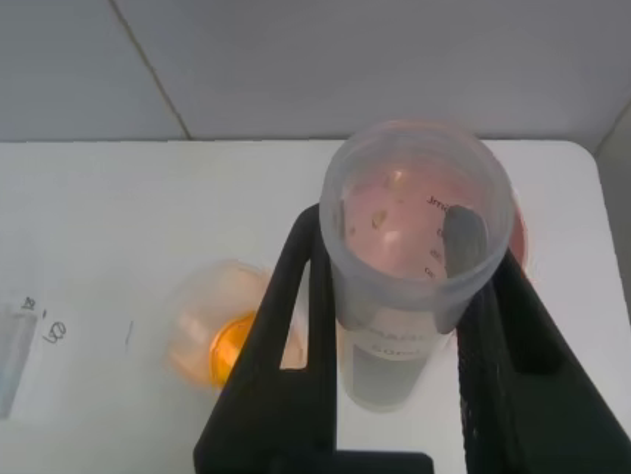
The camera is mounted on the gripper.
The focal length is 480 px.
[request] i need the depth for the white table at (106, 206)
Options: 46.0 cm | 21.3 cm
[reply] 46.0 cm
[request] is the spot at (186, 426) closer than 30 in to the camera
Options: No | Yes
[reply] Yes
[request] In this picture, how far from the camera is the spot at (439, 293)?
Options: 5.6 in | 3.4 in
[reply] 3.4 in
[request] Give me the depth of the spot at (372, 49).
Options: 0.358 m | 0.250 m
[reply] 0.358 m
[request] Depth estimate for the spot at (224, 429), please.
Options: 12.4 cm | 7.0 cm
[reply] 7.0 cm
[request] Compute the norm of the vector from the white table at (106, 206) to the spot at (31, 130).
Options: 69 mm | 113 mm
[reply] 113 mm
